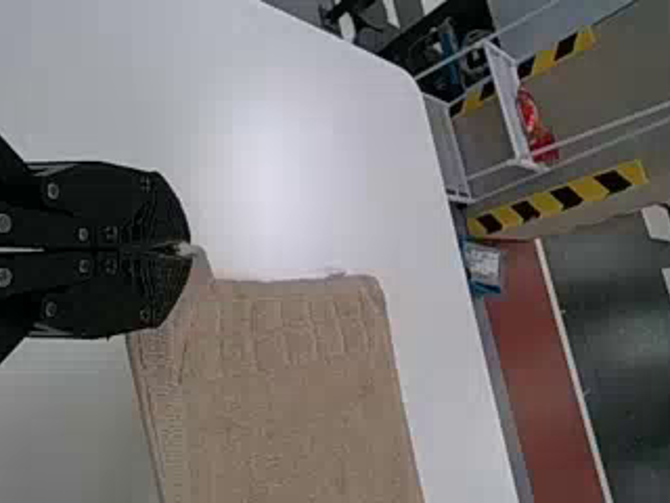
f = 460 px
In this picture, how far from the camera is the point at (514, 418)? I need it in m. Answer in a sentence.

It's about 2.22 m away.

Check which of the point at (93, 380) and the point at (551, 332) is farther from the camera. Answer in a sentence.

The point at (551, 332) lies farther out.

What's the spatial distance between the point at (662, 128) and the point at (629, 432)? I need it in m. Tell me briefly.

About 2.50 m, straight-line.

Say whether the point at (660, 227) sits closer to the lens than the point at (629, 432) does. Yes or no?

No

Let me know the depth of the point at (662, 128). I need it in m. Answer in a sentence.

The depth is 1.69 m.

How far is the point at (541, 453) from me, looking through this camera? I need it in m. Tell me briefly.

Roughly 2.34 m.

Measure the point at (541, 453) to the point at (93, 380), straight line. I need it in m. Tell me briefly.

approx 2.59 m

